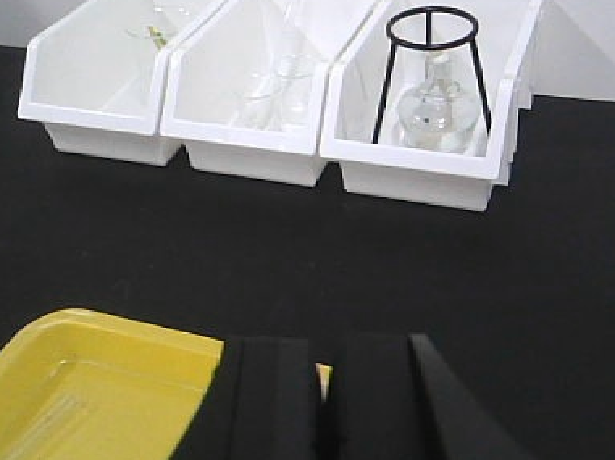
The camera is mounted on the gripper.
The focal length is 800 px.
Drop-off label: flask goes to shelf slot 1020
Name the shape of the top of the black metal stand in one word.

Round

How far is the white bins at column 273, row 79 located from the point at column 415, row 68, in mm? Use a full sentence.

A string stretched from the white bins at column 273, row 79 to the point at column 415, row 68 would measure 214mm.

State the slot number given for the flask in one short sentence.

The flask goes to shelf slot 1020.

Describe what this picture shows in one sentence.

Three white open-front bins holding clear glassware and a black metal stand sit on a dark surface, with a yellow tray and dark gripper fingers in the foreground.

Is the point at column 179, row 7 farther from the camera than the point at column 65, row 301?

Yep.

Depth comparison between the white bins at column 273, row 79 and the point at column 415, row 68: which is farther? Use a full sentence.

When the white bins at column 273, row 79 and the point at column 415, row 68 are compared by camera distance, the farther is the white bins at column 273, row 79.

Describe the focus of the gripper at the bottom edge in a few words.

Blurry and out of focus

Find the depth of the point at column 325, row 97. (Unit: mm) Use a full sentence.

The distance from the camera to the point at column 325, row 97 comes out to 679mm.

